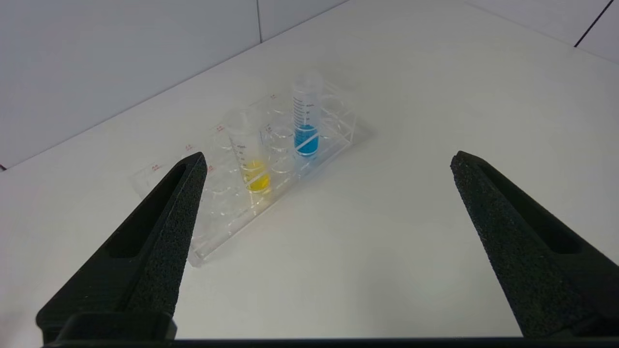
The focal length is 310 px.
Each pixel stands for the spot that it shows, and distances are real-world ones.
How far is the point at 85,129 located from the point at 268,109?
0.244 metres

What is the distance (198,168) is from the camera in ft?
0.368

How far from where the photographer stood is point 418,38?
0.565 meters

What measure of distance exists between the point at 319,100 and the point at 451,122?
23.7 centimetres

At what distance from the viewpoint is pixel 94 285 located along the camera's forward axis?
6.5 cm

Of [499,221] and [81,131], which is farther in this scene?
[81,131]

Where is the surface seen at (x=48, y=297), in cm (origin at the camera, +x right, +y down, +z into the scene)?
(-24.6, 12.0, 29.5)

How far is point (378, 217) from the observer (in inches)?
13.95

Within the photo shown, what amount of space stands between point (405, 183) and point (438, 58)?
0.277 metres

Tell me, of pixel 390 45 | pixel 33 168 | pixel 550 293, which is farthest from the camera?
pixel 390 45

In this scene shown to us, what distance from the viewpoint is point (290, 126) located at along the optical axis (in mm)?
428

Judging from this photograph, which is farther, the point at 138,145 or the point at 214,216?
the point at 138,145

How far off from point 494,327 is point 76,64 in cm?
52.4

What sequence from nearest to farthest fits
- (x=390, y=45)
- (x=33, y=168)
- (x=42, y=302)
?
1. (x=42, y=302)
2. (x=33, y=168)
3. (x=390, y=45)

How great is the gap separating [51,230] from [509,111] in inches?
23.98

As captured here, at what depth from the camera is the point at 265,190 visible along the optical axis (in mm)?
360

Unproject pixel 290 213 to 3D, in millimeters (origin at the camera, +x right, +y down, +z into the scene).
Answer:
(-18, 48, 354)

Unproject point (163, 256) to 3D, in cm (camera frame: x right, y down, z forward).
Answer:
(-3.8, 2.2, 8.2)

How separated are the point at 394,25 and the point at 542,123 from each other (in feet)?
1.003

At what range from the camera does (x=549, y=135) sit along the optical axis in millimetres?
433

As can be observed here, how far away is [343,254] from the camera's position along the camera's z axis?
1.077 ft

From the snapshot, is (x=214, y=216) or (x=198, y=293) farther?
(x=214, y=216)

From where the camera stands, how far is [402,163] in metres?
0.400
